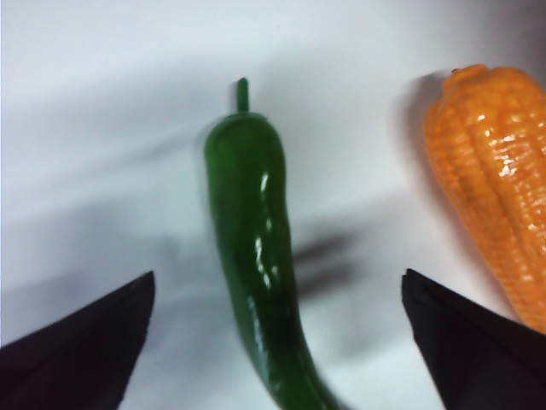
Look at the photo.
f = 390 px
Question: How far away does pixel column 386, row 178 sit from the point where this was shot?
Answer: ~18.4 cm

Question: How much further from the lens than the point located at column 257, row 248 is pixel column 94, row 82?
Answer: ~3.4 cm

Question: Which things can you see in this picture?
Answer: There is a long green pepper, a bumpy orange object that looks like an ear of corn, and two dark gripper fingers, all over a white surface.

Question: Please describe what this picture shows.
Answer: A glossy green pepper lies on a white surface between two dark gripper fingers, with a bumpy orange, corn-like object partly in view on the right.

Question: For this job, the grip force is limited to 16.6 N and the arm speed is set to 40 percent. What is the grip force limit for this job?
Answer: The grip force limit is 16.6 N.

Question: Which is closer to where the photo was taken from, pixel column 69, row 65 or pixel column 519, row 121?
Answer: Pixel column 519, row 121

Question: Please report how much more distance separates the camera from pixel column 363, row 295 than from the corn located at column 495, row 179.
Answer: ~3.4 cm

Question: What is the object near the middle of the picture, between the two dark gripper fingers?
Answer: It is a shiny, long green pepper with a short stem, possibly a toy.

